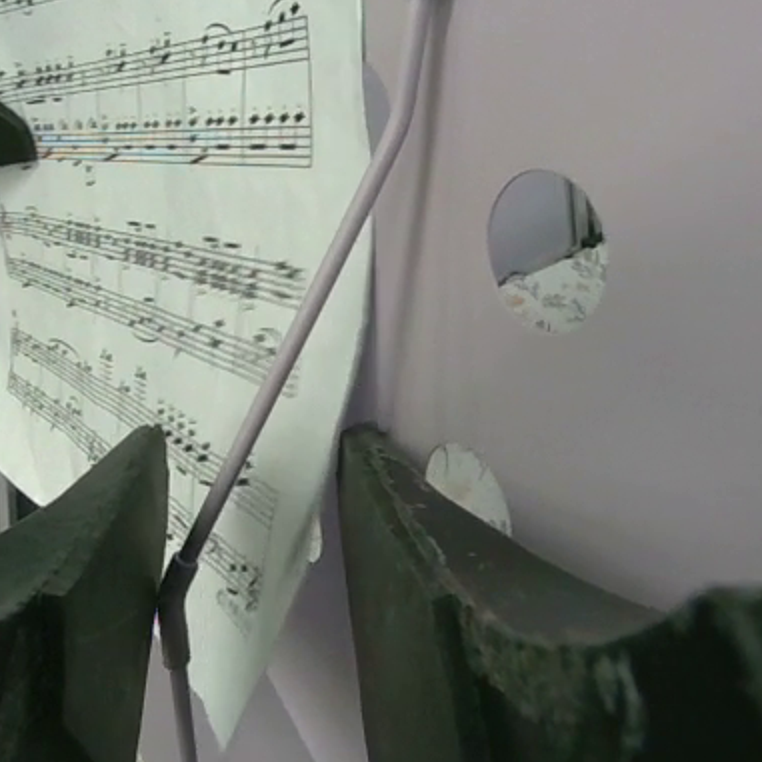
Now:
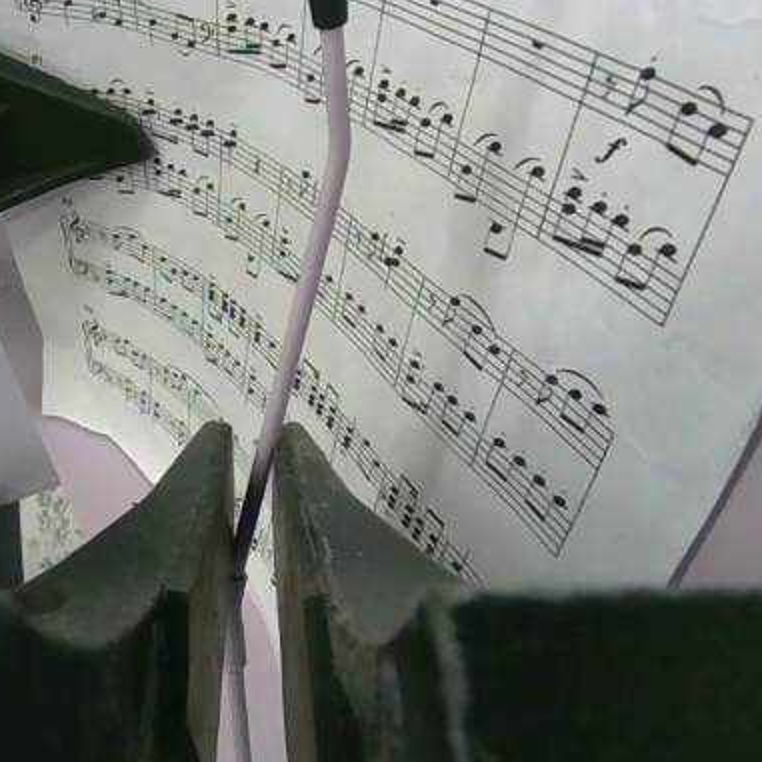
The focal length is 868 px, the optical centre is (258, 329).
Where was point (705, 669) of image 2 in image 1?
on the gripper
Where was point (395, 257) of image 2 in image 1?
moved
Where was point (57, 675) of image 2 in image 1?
on the gripper
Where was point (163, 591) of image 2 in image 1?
on the gripper
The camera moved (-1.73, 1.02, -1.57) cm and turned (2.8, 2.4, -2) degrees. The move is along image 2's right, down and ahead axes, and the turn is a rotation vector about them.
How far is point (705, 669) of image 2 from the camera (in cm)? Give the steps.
Match in image 1: it moves with the camera, so can't triangulate
Estimated depth ~ 3.2 cm
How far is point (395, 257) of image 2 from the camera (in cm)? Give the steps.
Match in image 1: it moved, so can't triangulate
Estimated depth ~ 15.9 cm
